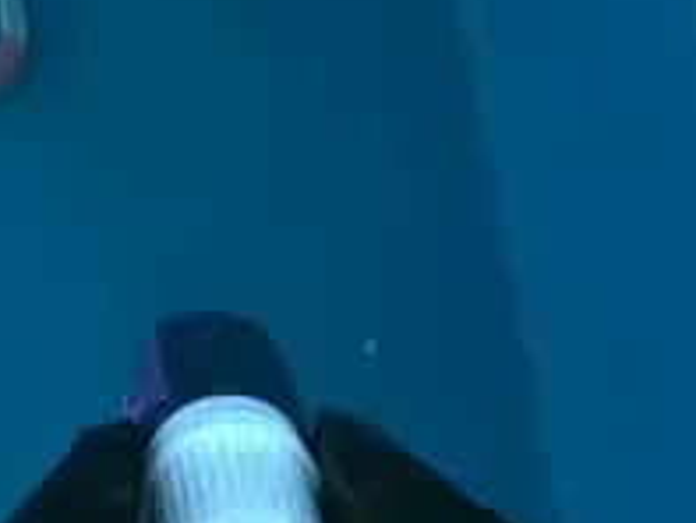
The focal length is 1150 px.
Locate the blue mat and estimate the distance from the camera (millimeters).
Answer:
(26, 242), 173 millimeters

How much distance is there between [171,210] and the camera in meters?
0.175

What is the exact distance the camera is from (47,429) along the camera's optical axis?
17.7 cm

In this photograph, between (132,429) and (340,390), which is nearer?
(132,429)

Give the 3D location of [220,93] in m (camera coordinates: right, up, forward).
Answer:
(-0.020, 0.025, 0.173)

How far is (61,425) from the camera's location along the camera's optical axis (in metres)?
0.178

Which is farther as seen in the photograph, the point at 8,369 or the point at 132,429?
the point at 8,369

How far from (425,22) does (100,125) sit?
0.051m

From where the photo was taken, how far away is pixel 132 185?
174 millimetres

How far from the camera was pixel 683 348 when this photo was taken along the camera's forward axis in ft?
0.445

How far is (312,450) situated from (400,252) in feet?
0.274

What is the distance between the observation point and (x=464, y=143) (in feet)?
0.583

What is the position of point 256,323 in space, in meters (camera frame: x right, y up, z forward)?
(-0.015, -0.010, 0.178)

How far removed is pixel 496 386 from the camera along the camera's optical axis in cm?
18.2

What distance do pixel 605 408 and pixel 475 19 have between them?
0.058 metres

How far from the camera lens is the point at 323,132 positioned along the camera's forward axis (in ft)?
0.576

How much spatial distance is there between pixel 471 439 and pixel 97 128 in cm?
7.5
